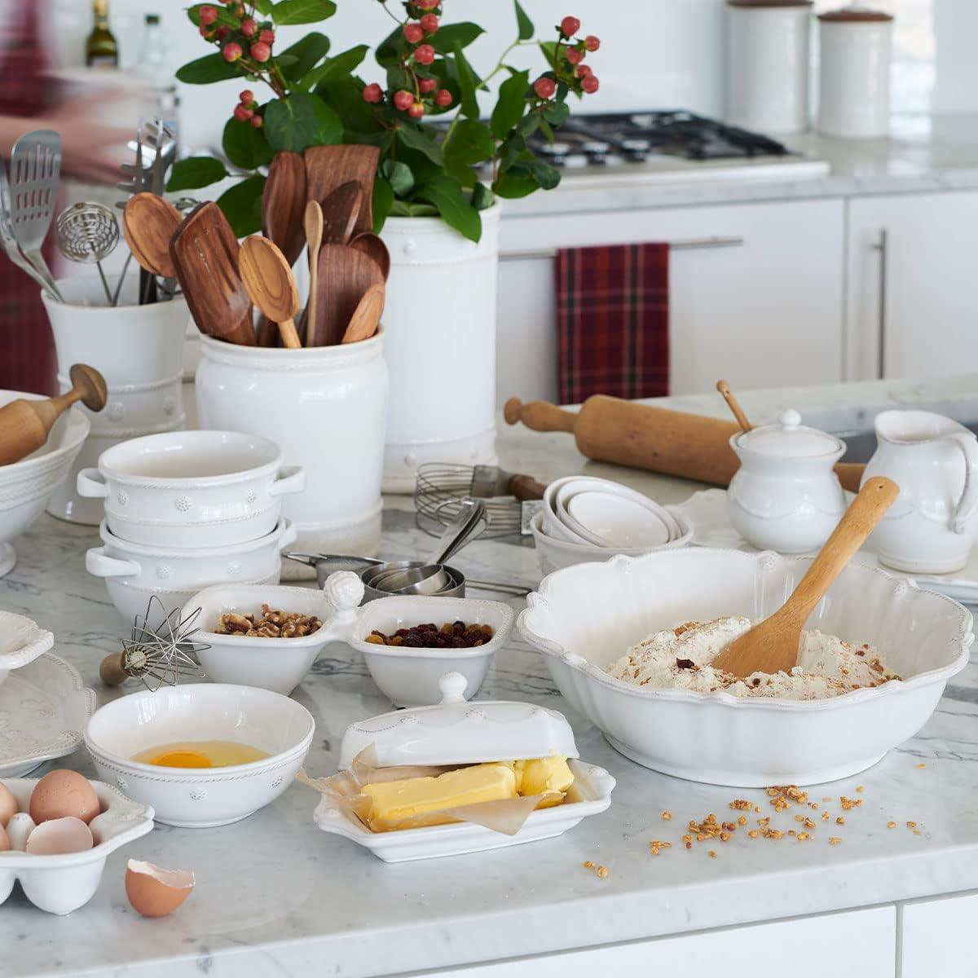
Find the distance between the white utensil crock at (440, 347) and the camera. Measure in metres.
2.29 m

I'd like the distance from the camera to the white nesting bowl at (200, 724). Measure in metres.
1.69 m

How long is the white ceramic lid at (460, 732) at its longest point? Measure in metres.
0.16 m

